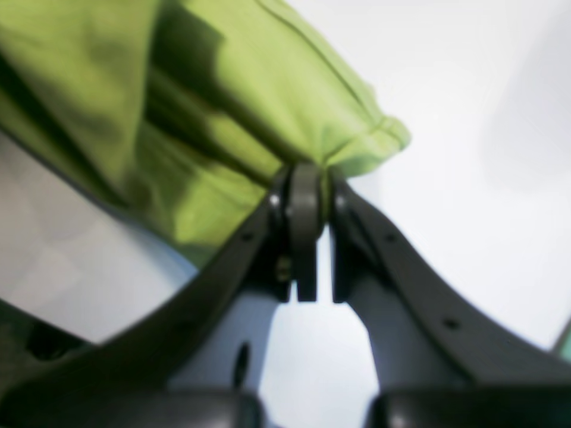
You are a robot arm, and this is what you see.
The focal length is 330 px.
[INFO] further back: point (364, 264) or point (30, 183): point (30, 183)
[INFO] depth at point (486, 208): 22.7 cm
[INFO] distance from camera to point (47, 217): 19.1 cm
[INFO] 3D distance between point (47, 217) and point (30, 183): 2.0 cm
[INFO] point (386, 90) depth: 21.2 cm
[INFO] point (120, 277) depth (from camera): 19.8 cm
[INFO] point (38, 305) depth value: 19.3 cm
